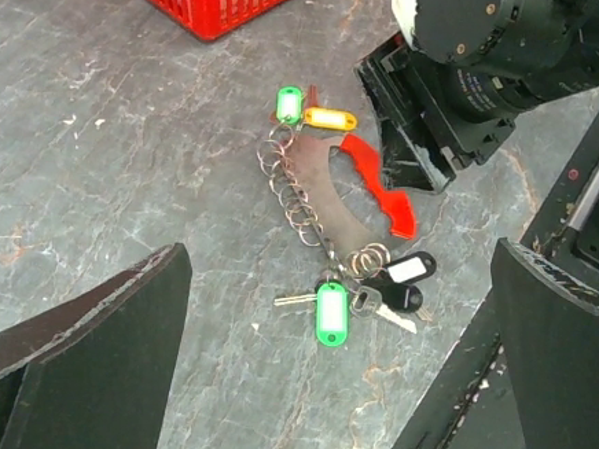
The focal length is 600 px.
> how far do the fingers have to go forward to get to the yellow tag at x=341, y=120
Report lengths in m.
0.304
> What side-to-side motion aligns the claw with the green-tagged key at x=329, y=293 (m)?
0.012 to the left
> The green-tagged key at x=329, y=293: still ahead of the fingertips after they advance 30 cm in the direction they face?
nope
